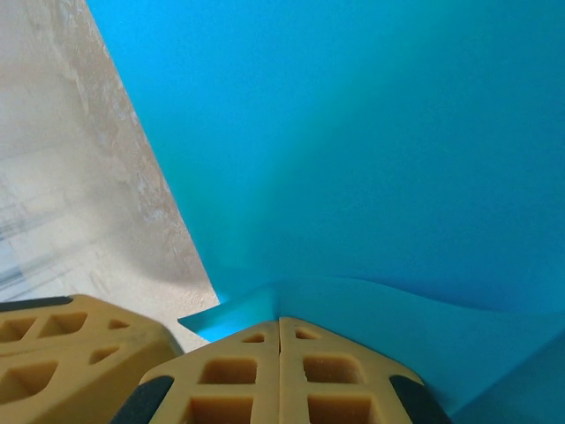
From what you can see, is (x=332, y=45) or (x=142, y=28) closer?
(x=332, y=45)

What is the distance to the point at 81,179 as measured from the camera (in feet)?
0.523

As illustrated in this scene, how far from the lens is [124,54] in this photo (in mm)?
93

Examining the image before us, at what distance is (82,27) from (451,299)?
0.399ft

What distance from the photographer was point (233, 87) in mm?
70

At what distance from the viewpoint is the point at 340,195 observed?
2.54 inches

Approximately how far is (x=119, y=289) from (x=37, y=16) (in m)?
0.129

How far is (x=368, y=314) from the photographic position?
0.230ft

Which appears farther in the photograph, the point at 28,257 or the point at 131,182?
the point at 28,257

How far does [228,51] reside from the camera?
0.068 m

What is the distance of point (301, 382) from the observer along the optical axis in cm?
6.2

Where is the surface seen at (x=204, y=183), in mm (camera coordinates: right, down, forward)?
(-20, -7, 91)

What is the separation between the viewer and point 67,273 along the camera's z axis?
272mm

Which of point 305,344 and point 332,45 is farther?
point 305,344

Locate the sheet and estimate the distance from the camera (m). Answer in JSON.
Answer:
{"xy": [353, 150], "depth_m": 0.059}

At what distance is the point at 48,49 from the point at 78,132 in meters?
0.031

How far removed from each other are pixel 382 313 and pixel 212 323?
62mm

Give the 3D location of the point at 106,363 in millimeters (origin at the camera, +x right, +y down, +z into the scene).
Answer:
(-37, 33, 74)
